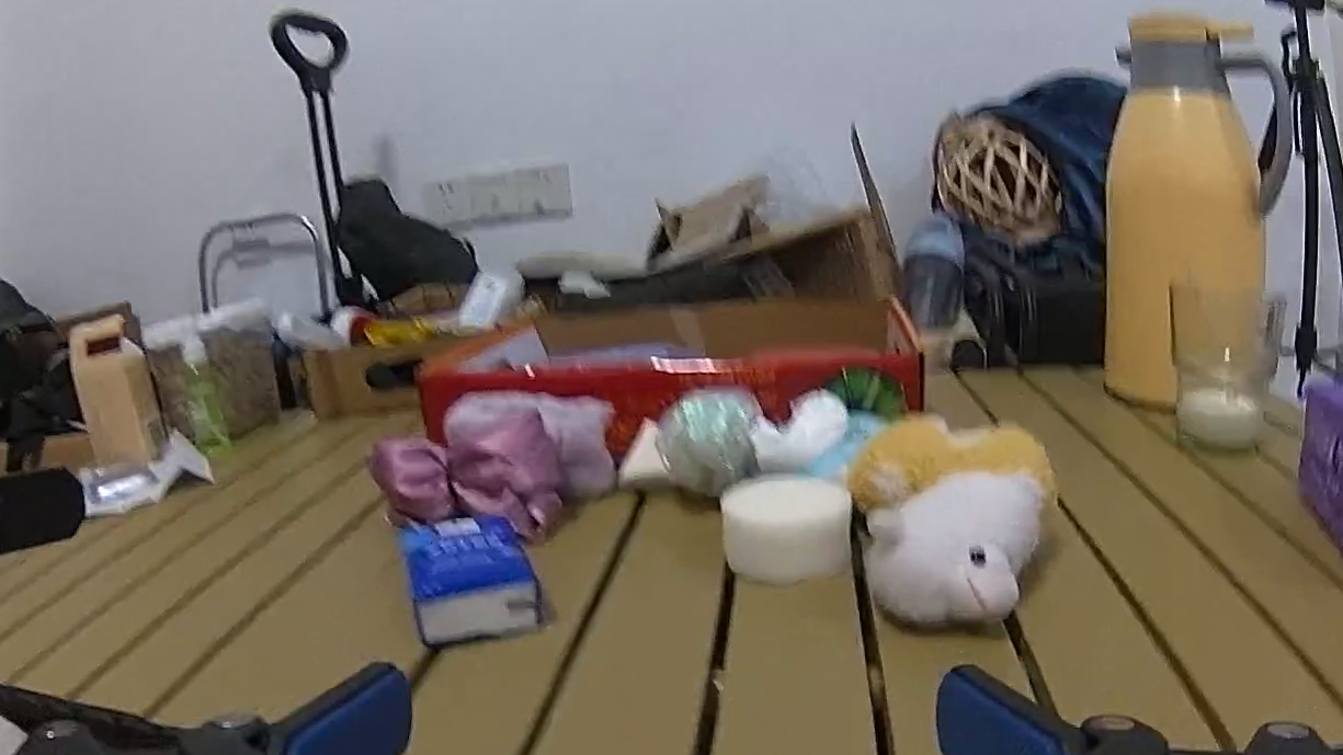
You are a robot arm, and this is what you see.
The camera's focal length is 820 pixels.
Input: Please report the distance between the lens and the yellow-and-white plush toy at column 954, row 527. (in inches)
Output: about 12.0 inches
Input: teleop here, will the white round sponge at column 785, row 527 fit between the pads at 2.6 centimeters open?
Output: no
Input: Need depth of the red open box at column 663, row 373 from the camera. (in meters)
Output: about 0.487 meters
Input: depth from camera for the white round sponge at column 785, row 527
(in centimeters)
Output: about 35.2 centimeters
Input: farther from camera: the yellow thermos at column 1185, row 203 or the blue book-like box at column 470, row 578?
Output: the yellow thermos
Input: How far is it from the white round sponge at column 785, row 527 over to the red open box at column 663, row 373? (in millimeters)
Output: about 169 millimeters
